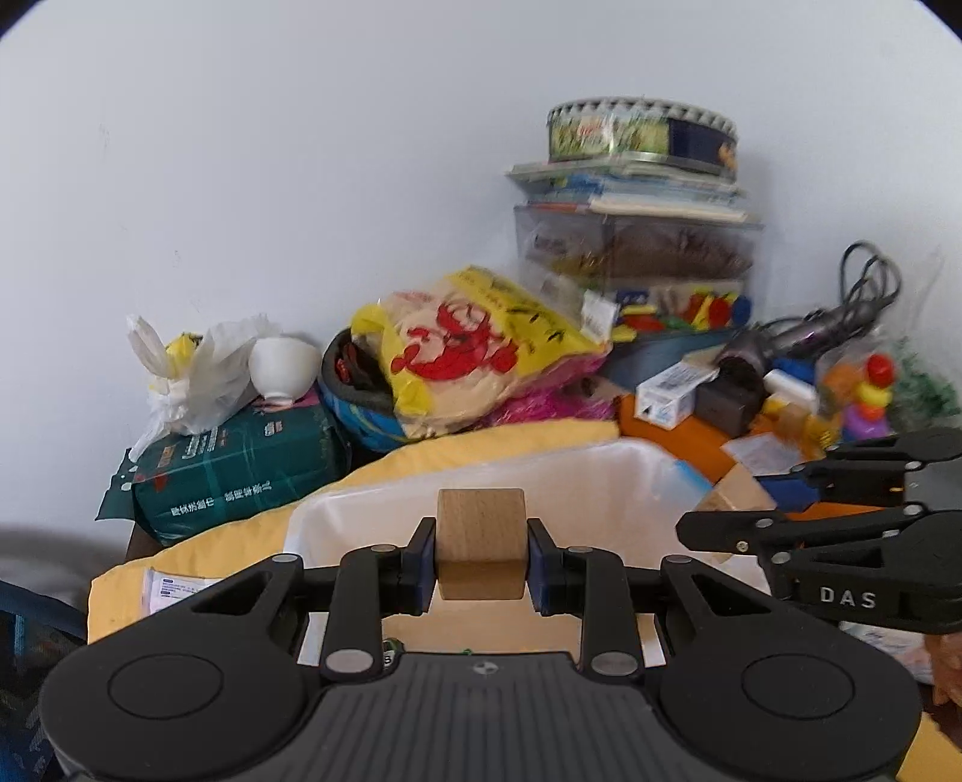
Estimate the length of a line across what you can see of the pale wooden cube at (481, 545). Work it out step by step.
Real size: about 3.4 cm
Opposite edges: (481, 488), (482, 600)
Size in the image = sqrt((482 - 481)^2 + (600 - 488)^2) = 112 px
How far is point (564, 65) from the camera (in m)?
0.534
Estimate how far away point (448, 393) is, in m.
0.445
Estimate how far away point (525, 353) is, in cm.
46.0
